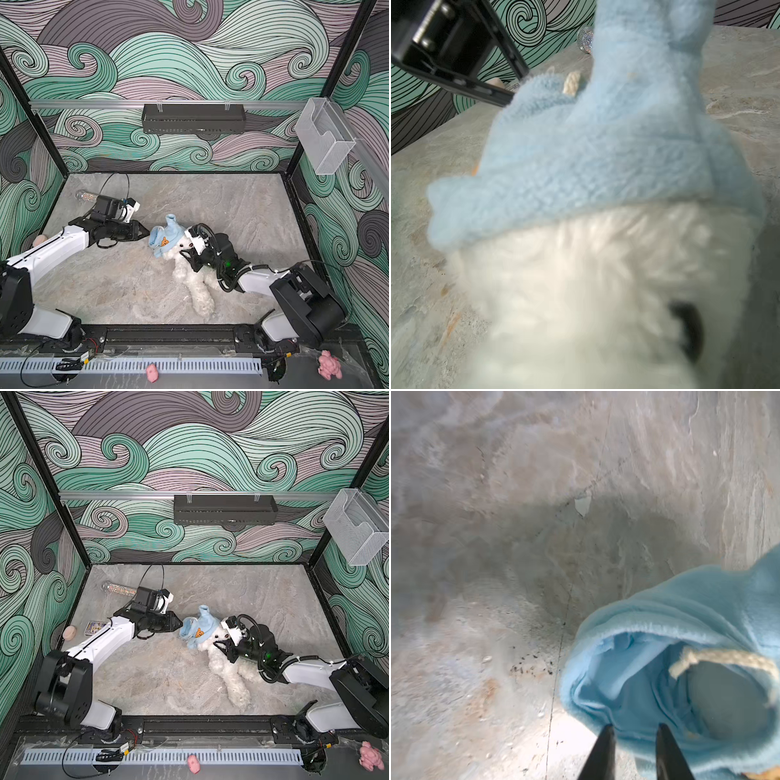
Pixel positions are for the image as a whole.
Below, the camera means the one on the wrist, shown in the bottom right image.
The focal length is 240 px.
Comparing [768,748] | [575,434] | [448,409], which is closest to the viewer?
[768,748]

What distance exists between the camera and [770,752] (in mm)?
84

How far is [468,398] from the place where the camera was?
20.2 centimetres

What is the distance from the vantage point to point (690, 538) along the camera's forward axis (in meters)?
0.296

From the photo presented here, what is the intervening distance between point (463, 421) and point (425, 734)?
0.650 ft

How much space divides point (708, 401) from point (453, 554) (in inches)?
15.40

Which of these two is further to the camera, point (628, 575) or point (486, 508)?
point (628, 575)

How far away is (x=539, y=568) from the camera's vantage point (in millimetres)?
211

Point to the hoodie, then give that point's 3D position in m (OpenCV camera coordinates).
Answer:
(762, 605), at (0.073, 0.008, 0.088)

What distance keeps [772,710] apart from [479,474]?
226mm

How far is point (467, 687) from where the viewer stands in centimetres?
18.2

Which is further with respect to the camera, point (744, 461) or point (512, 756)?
point (744, 461)

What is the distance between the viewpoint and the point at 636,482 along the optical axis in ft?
0.866

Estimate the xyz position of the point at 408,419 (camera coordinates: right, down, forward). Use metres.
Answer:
(-0.108, -0.098, 0.186)

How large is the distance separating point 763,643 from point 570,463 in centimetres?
21.0

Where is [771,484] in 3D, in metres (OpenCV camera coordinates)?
(0.363, -0.186, 0.419)

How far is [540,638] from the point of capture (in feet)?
0.673

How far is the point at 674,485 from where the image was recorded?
0.958 feet
